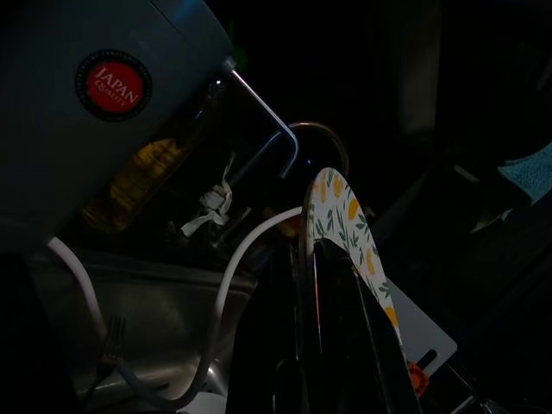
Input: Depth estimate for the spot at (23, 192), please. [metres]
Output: 0.244 metres
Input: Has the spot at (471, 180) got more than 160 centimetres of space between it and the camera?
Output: no
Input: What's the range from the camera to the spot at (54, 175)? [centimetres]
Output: 24.7 centimetres
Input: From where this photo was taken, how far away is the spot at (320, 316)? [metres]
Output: 0.086 metres
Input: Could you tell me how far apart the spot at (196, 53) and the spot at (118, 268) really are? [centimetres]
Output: 29.1 centimetres
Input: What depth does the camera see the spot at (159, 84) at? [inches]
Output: 9.6 inches
